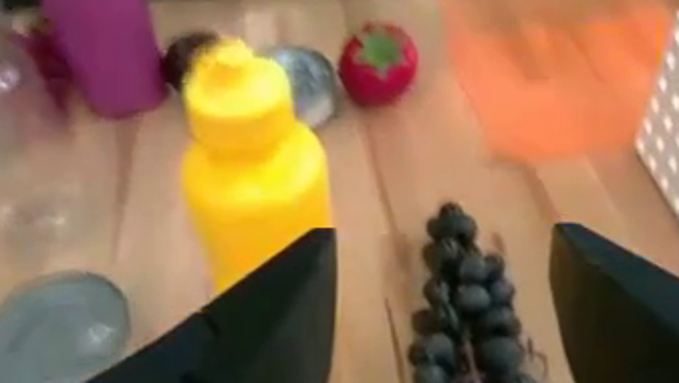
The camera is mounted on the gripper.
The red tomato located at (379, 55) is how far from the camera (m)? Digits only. 0.52
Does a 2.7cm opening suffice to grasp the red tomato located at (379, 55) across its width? No
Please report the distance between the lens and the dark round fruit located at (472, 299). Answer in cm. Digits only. 37
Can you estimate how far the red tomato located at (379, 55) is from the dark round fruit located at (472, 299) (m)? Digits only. 0.22
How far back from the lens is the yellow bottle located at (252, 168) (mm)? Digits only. 303
